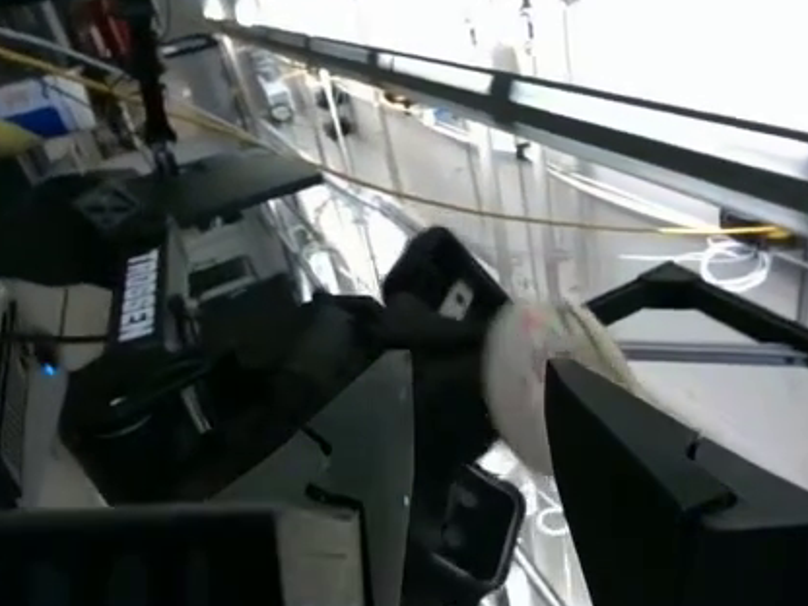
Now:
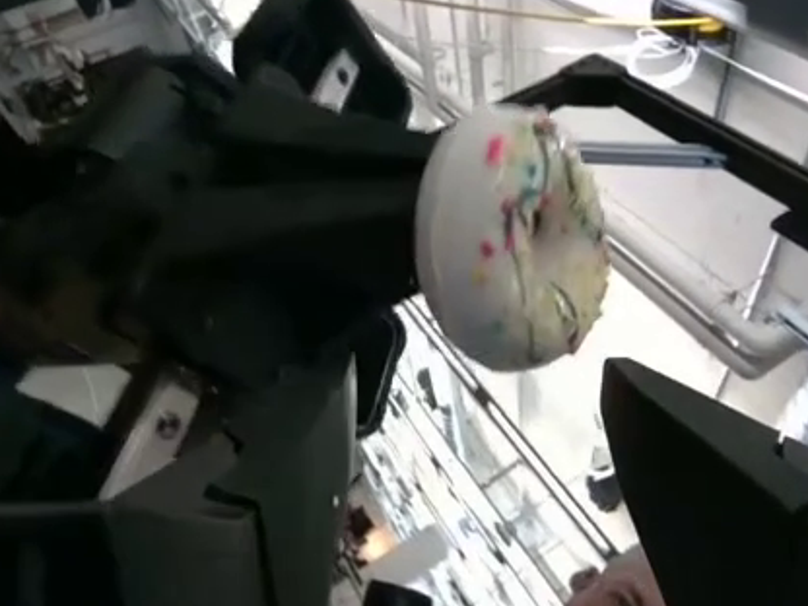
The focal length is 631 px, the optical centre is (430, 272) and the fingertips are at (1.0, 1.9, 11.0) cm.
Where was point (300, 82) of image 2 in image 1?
[429, 304]
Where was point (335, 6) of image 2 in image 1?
[455, 251]
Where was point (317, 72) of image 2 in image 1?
[442, 297]
